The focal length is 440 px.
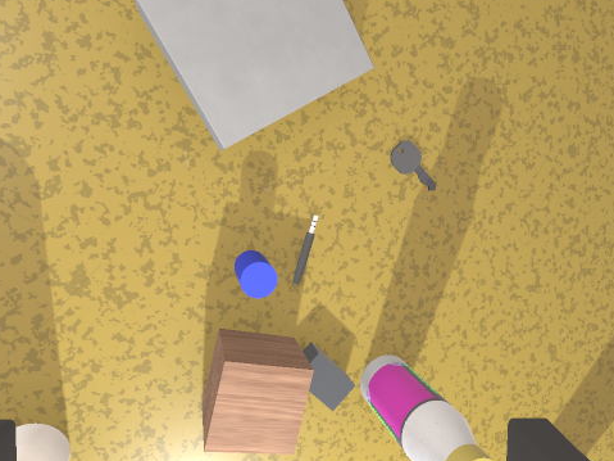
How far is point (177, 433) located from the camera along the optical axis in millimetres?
327

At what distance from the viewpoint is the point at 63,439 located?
303 mm

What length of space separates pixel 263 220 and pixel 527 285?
24.6 centimetres

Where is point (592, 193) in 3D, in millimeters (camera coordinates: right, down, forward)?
(266, -34, 393)

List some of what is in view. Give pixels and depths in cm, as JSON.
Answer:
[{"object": "bottle", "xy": [430, 430], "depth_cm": 26.9}, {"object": "box", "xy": [254, 30], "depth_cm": 26.2}, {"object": "block", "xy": [255, 393], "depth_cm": 27.7}, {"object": "cylinder", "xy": [255, 274], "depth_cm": 28.2}, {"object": "key", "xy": [410, 162], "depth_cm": 34.0}, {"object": "plug", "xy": [305, 252], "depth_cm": 32.5}]

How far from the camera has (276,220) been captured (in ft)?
1.060

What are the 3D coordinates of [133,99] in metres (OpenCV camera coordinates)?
(-0.111, -0.084, 0.289)

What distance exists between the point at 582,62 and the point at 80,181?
1.352 feet

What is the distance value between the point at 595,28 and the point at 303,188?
300 mm

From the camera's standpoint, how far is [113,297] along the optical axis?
303 millimetres

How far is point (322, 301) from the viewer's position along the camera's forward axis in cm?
34.1

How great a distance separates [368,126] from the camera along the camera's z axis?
330mm

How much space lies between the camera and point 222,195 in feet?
1.022

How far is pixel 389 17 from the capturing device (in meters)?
0.323
